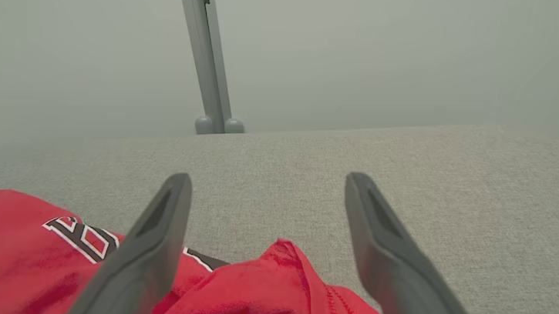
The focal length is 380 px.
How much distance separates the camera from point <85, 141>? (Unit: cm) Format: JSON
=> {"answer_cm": 49.9}
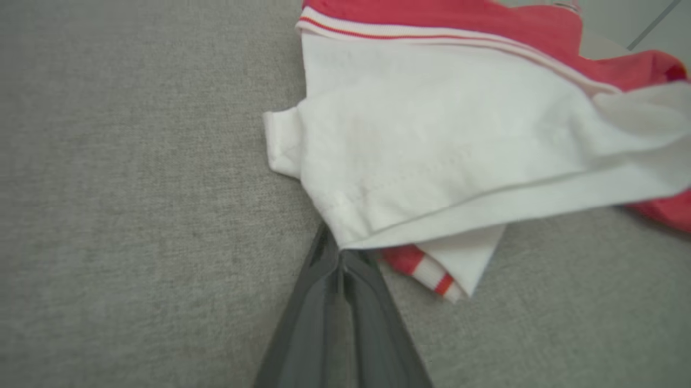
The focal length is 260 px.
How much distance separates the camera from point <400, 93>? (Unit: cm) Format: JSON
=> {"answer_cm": 9.9}
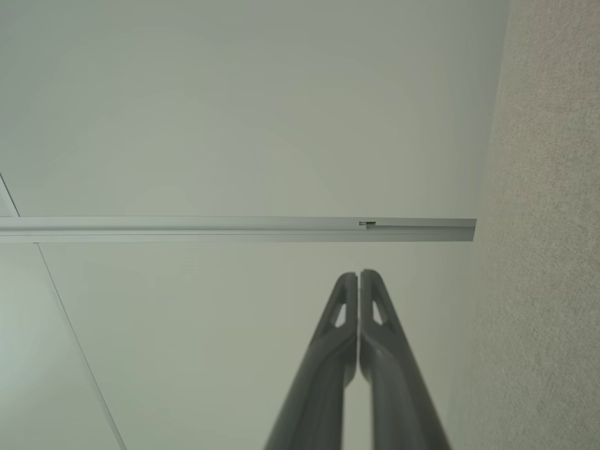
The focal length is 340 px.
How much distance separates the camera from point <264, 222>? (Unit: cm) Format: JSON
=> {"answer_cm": 76.1}
